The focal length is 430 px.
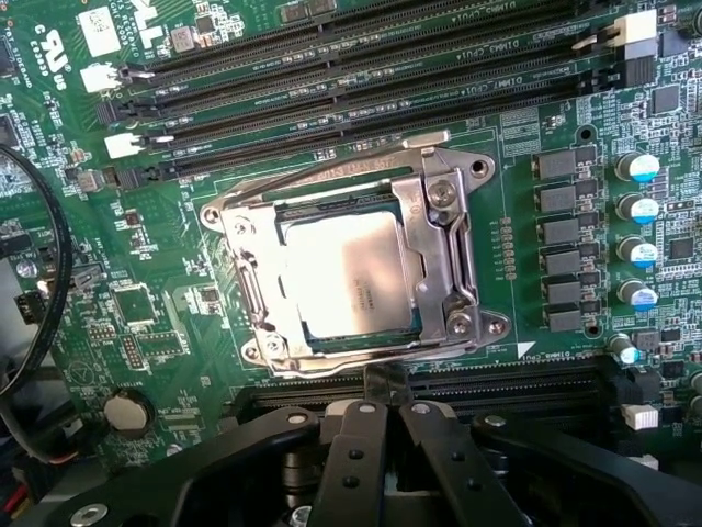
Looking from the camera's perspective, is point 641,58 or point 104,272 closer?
point 641,58

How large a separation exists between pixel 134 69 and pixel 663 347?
0.642ft

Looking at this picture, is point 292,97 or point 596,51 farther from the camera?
point 292,97

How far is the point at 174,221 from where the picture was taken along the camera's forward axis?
0.525 feet

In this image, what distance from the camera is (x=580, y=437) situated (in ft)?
0.522

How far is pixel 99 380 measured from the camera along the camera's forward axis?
0.629 ft

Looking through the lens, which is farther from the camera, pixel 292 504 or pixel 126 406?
pixel 126 406

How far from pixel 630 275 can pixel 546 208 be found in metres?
0.039

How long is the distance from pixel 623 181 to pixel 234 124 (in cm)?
12.5

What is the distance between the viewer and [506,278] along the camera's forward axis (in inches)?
5.78

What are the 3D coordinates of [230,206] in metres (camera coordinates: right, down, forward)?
(-0.042, -0.021, 0.150)

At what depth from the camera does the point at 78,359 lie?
7.47 inches

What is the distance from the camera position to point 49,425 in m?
0.206

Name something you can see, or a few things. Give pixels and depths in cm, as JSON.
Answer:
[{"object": "green motherboard", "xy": [165, 320], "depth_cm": 17.5}, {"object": "metal-framed socket", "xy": [441, 236], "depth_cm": 13.9}]

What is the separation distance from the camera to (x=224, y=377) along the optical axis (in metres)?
0.180

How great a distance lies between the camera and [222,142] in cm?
14.6

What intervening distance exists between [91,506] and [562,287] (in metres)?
0.134

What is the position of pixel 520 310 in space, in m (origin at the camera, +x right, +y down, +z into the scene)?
(0.059, 0.015, 0.150)
